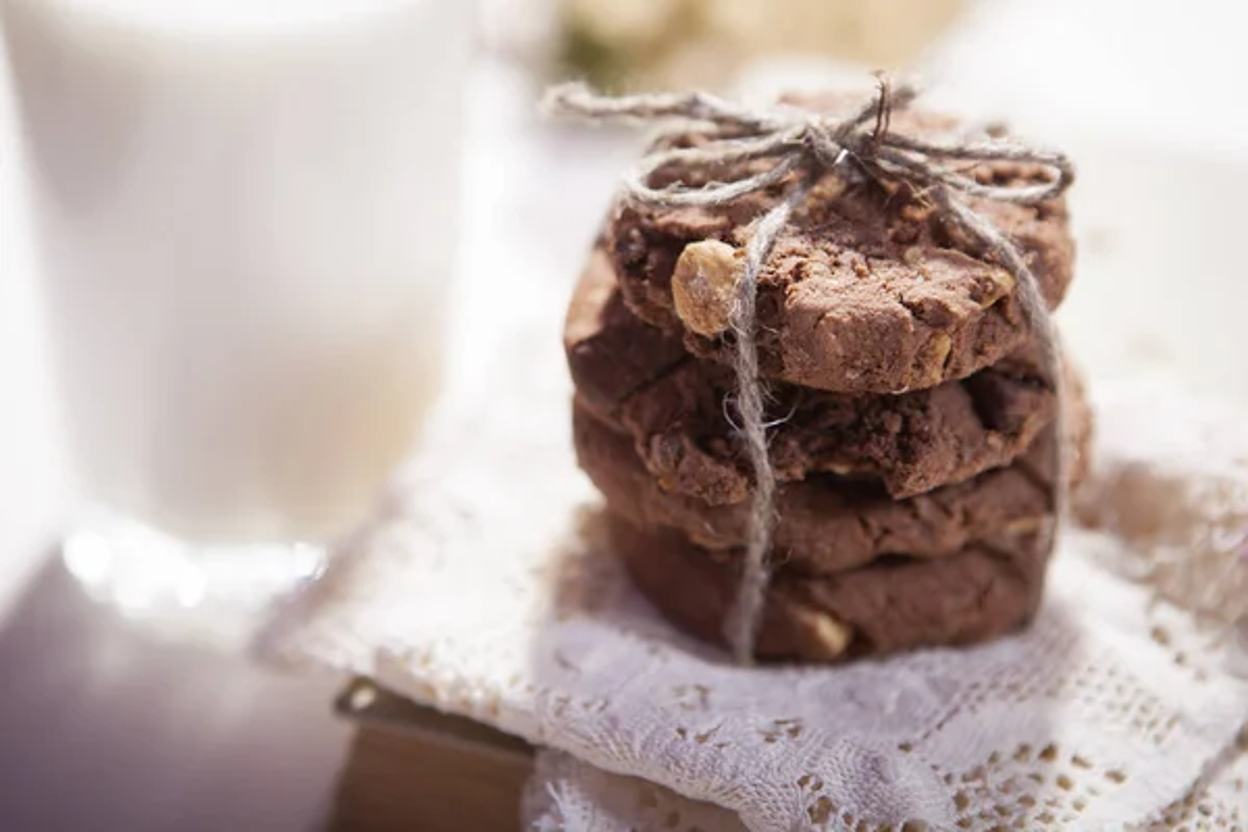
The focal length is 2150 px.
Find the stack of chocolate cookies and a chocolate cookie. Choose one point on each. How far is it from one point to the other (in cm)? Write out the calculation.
Stack of chocolate cookies: at (843, 414), depth: about 29.0 cm
Chocolate cookie: at (828, 506), depth: about 29.9 cm
Gap in the image plane: about 1.3 cm
Depth gap = 29.9 - 29.0 = 0.9 cm
Distance = sqrt(gap in the image plane^2 + depth gap^2) = sqrt(1.3^2 + 0.9^2) = 1.6 cm
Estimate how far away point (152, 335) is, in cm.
35.7
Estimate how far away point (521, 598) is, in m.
0.321
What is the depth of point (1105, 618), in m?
0.321
